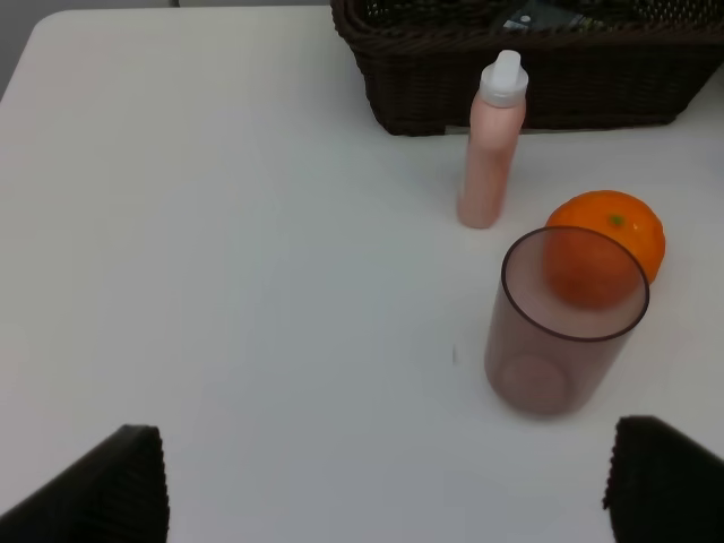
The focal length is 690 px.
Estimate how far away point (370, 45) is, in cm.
45.0
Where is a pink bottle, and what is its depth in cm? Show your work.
Position in the image: (499, 102)
Edges: (470, 135), (516, 144)
Apparent size = √((516 - 470)² + (144 - 135)²) = 47 px
Real size ≈ 2.9 cm
Depth = focal length · real size / apparent size = 690 · 2.9 / 47 = 42.6 cm
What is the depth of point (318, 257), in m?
0.472
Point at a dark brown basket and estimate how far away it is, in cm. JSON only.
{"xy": [631, 72], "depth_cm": 48.6}
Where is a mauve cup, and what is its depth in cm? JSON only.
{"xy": [551, 350], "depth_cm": 32.8}
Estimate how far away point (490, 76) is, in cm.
40.8
